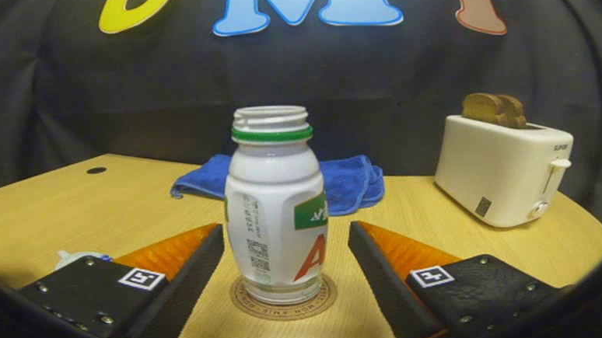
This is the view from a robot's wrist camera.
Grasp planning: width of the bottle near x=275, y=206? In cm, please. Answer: It measures about 5.5 cm.
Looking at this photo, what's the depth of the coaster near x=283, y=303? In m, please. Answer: Somewhere near 0.162 m.
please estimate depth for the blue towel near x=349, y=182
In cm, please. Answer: Its depth is about 37.6 cm.
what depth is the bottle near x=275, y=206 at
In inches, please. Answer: The bottle near x=275, y=206 sits about 4.9 in away.
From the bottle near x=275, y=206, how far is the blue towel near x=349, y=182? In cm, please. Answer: Close to 27.5 cm.
